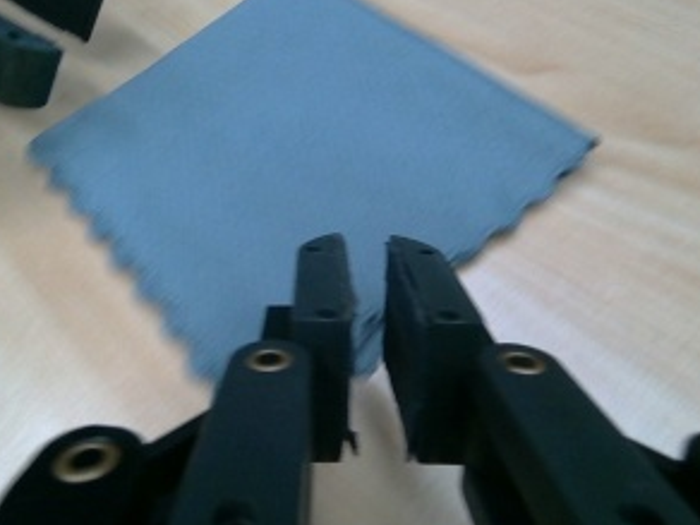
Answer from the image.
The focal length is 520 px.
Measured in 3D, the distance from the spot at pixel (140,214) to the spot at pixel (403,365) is 10.1 cm.
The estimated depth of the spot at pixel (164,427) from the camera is 11.6 cm.
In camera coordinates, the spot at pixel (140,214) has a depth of 14.9 cm.
